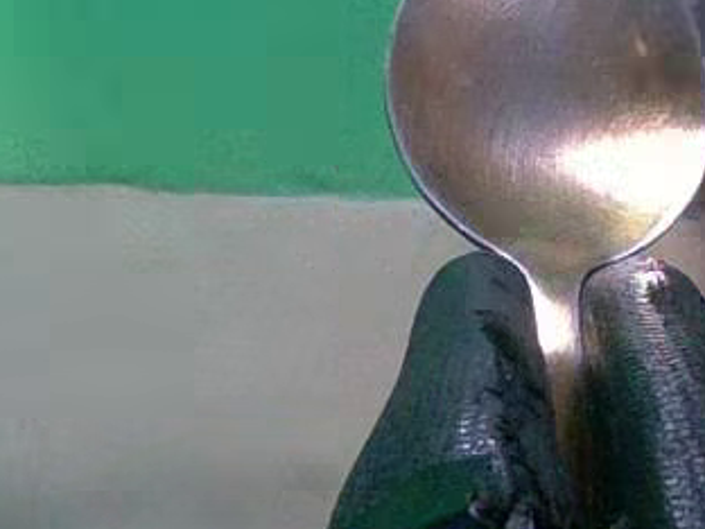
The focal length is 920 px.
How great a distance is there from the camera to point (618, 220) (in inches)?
4.28

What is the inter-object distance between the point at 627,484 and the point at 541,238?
48 mm

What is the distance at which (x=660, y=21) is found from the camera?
0.11 m

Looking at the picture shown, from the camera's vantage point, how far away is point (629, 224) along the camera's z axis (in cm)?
10.8

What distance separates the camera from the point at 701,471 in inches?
2.41

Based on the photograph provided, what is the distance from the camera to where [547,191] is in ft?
0.36

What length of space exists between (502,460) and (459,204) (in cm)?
5.2

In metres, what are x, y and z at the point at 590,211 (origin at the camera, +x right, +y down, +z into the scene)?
(0.029, -0.006, 0.109)

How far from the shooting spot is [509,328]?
0.256ft

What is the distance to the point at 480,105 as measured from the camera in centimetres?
11.2

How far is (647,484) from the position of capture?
0.06 meters

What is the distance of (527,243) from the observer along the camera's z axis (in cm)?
10.8

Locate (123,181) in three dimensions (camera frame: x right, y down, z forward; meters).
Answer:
(-0.107, -0.040, 0.453)

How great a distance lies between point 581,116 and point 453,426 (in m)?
0.06

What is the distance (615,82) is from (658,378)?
0.179ft

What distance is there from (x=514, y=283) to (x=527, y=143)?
0.03 meters

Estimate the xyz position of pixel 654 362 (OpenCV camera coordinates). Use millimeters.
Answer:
(24, 8, 72)

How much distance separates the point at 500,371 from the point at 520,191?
44 millimetres
